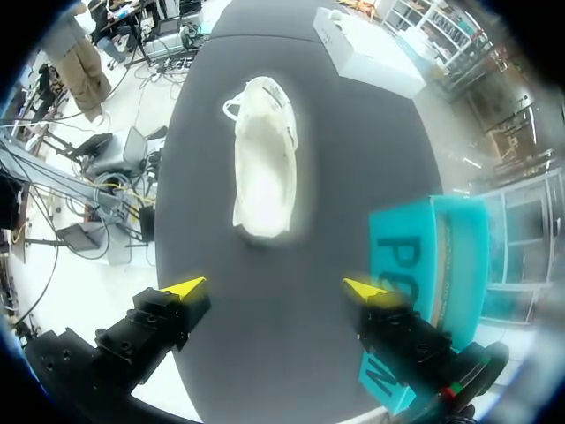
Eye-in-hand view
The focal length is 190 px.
The image puts the surface at x=159, y=174 at a depth of 29 cm.
From the viewpoint of this photo, the surface at x=239, y=148 is 21 cm away.
The camera sees the surface at x=387, y=188 at a depth of 35 cm.
The real-world distance between the surface at x=159, y=174 and the surface at x=124, y=140 is approximately 81 cm.
The camera is separated from the surface at x=186, y=223 by 29 cm.
Looking at the surface at x=189, y=234 and the surface at x=175, y=91, the one further back is the surface at x=175, y=91.
Measured from the camera, the surface at x=124, y=140 is 70 cm away.
